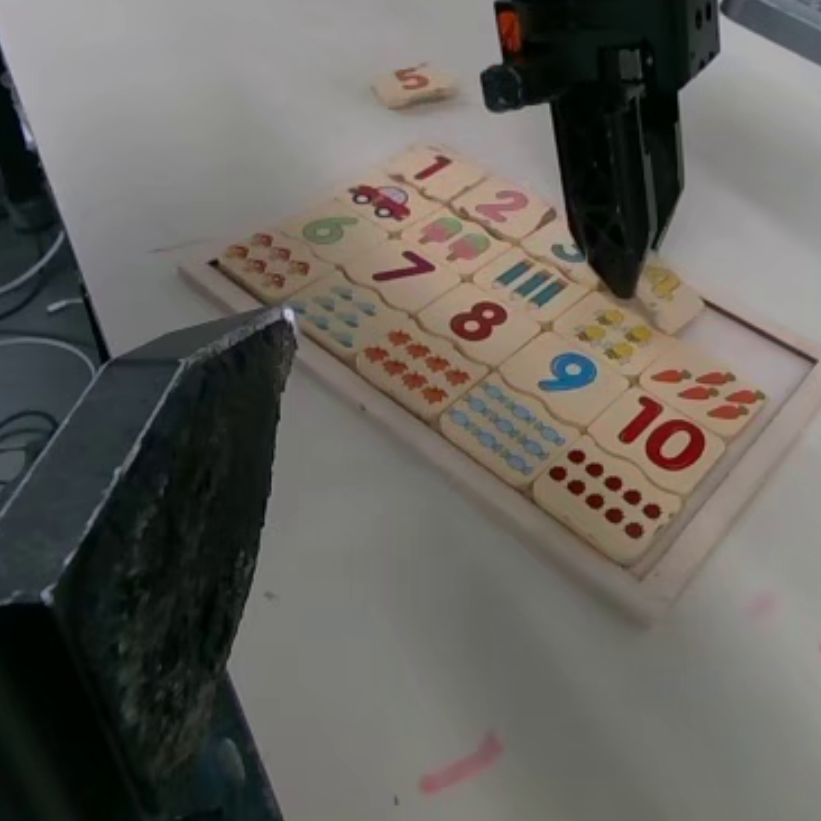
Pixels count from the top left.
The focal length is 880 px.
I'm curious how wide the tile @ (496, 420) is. 34 millimetres
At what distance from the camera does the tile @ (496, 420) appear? 267 millimetres
